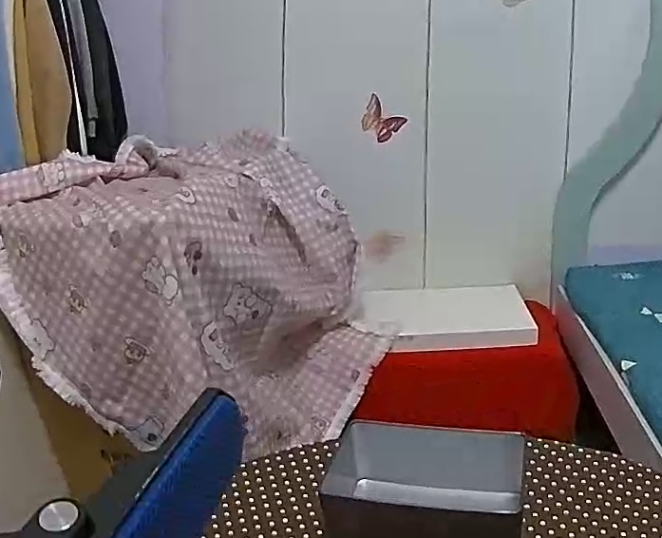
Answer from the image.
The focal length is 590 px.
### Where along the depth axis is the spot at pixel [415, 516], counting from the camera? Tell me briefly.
The range from the camera to the spot at pixel [415, 516] is 37.7 cm.

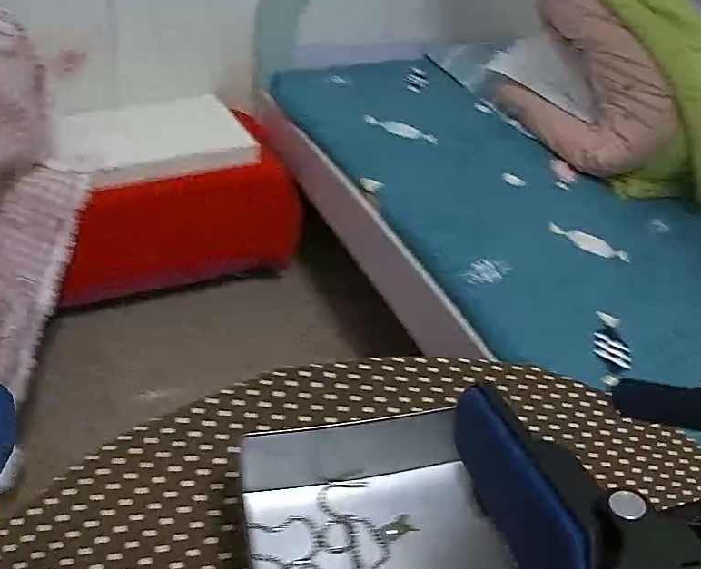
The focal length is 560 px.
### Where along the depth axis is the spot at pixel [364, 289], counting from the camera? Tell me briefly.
The range from the camera to the spot at pixel [364, 289] is 149.2 cm.

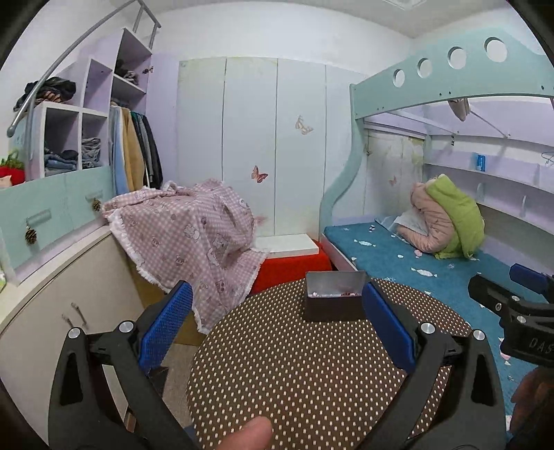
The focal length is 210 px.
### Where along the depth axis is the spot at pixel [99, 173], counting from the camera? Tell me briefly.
The range from the camera to the spot at pixel [99, 173] is 75.1 cm.

